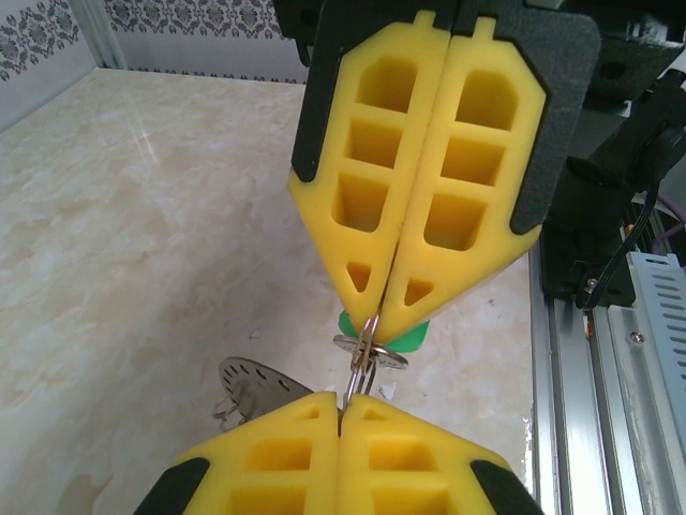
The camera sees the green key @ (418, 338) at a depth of ten centimetres.
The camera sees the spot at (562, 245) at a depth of thirty-eight centimetres.
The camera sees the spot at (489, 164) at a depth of eight centimetres.
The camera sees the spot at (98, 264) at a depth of forty-one centimetres.
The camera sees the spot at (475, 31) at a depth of eight centimetres.
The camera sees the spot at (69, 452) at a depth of twenty-nine centimetres.
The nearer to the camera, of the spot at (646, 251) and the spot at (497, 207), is the spot at (497, 207).
